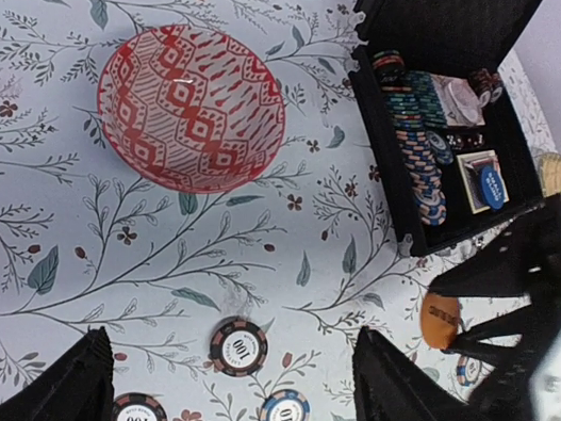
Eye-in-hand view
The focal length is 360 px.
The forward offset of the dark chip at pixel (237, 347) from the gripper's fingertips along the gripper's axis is 0.086 meters.
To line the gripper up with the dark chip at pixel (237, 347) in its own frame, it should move 0.003 meters to the right and 0.117 meters down.
